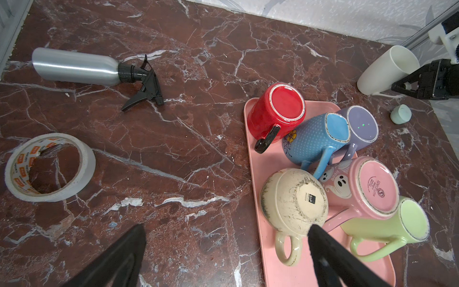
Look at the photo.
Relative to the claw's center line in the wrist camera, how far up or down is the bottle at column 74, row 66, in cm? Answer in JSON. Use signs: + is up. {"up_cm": 7.5}
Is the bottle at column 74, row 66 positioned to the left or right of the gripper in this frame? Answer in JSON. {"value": "left"}
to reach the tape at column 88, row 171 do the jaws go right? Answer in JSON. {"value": false}
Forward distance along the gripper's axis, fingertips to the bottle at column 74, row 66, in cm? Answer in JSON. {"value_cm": 23.2}
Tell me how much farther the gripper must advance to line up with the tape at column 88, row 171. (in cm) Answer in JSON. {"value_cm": 14.2}
